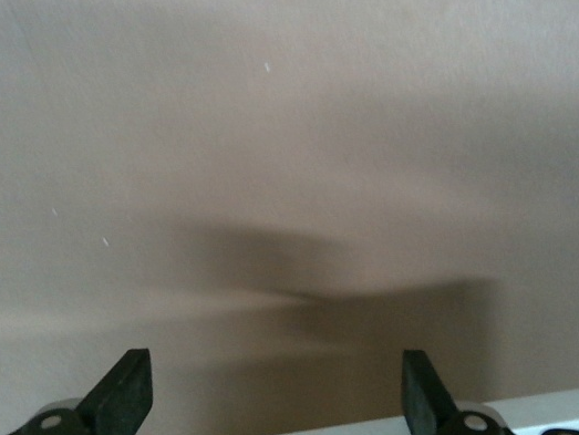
1. Tell me how far into the scene the spot at (193, 18) sits, measured from the camera.
Options: 0.08 m | 0.16 m | 0.04 m | 0.35 m
0.16 m
2. In terms of distance from the camera, does the spot at (420, 39) exceed the spot at (188, 273)?
Options: No | Yes
No
3. Along the viewing direction, how far away is the spot at (223, 309)?
Options: 0.22 m | 0.10 m
0.22 m
4. What's the depth of the spot at (412, 79) in this frame?
Options: 0.17 m | 0.32 m
0.17 m
